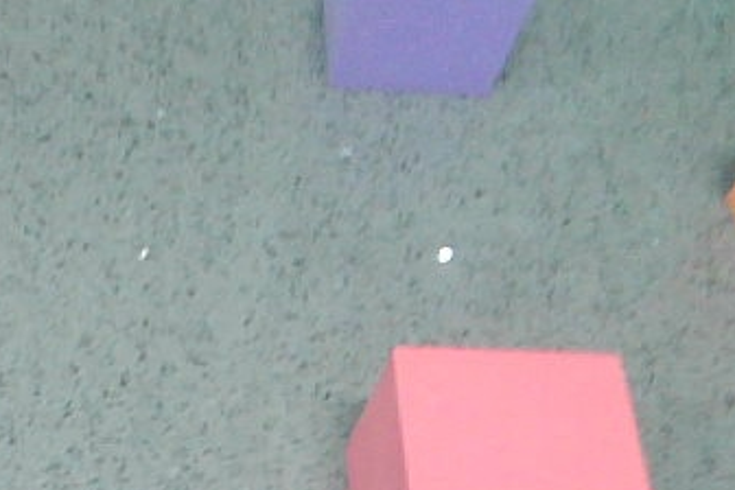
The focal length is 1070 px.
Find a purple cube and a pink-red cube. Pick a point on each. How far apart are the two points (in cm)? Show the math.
Purple cube: at (427, 5), depth ≈ 35.8 cm
Pink-red cube: at (495, 462), depth ≈ 25.7 cm
Gap across the image ≈ 14.6 cm
Depth gap = 35.8 - 25.7 = 10.1 cm
Distance = √(gap across the image² + depth gap²) = √(14.6² + 10.1²) = 17.8 cm
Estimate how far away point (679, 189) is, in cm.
38.4
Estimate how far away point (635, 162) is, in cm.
38.8
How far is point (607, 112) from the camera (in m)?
0.40
